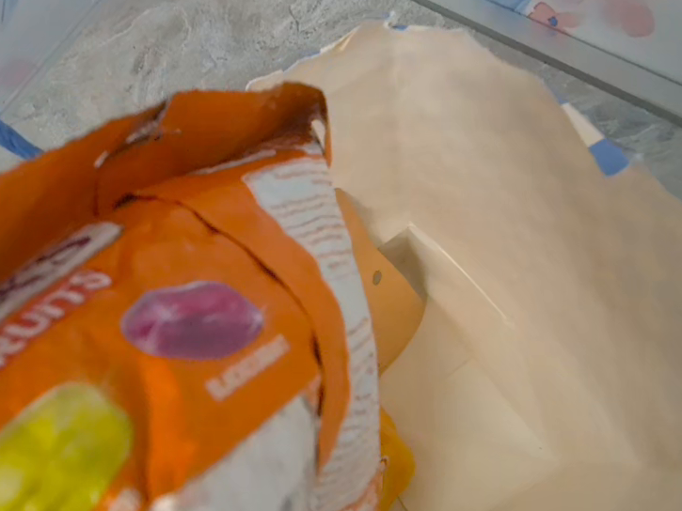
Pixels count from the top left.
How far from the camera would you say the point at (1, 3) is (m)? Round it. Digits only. 0.60
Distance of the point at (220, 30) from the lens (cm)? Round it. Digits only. 58
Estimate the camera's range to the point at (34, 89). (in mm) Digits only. 599
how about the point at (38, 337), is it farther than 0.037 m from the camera yes
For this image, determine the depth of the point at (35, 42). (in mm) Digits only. 654
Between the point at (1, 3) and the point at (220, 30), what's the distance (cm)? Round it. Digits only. 23
